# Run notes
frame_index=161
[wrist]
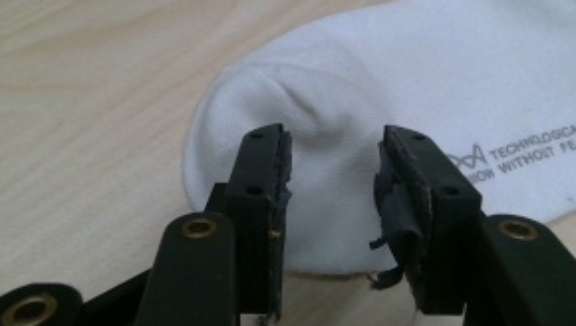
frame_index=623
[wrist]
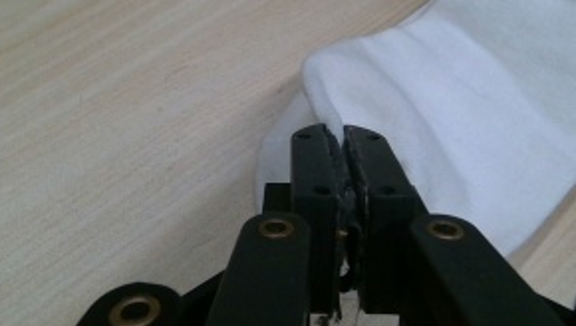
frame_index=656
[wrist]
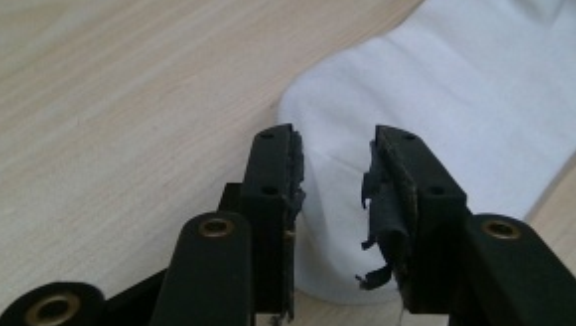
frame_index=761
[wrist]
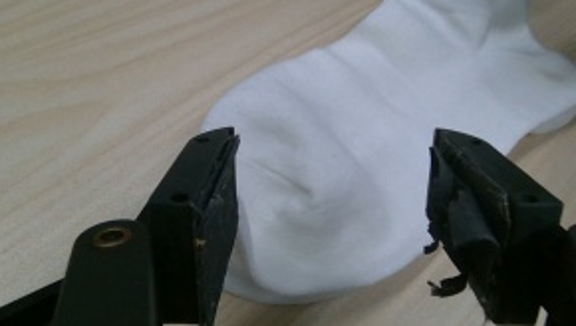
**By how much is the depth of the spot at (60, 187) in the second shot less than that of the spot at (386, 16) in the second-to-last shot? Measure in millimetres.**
55

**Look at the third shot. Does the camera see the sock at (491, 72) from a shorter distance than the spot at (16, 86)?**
No

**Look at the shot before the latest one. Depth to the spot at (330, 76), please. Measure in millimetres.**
155

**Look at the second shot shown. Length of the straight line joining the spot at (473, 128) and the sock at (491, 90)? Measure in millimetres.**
22

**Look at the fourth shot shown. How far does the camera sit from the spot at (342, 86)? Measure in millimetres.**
161

